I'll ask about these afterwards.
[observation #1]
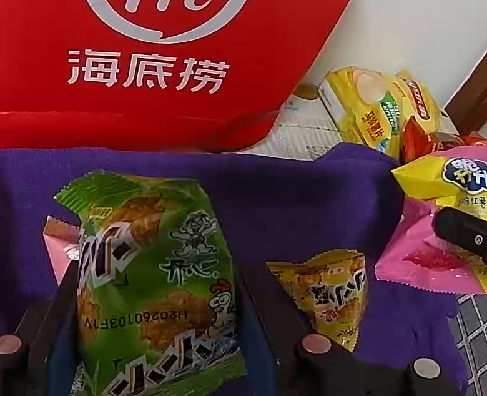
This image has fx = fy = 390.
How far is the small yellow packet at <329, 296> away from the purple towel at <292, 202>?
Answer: 9.1 centimeters
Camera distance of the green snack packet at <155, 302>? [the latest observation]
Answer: 9.0 centimeters
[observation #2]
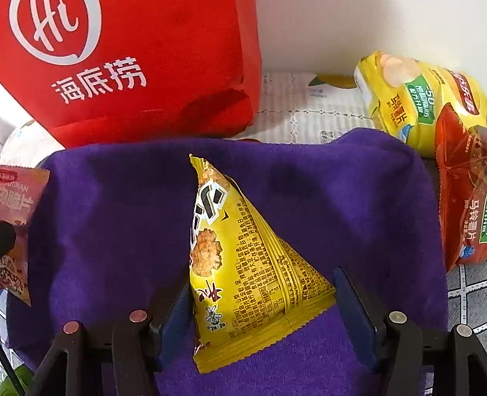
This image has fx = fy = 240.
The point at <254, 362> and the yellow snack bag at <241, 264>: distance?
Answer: 9.2 centimeters
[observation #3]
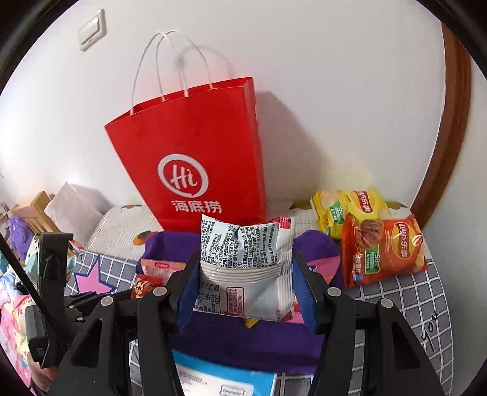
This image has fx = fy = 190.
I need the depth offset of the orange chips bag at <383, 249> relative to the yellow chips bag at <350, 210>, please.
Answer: -7.1 centimeters
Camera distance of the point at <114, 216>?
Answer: 47.0 centimeters
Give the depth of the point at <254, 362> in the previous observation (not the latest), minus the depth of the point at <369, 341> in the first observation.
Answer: -14.2 centimeters
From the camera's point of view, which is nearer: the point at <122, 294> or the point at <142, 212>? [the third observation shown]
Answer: The point at <122, 294>
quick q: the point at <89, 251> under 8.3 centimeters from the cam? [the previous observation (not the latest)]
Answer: No
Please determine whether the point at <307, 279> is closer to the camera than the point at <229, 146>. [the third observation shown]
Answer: Yes
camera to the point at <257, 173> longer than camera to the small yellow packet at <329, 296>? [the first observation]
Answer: Yes
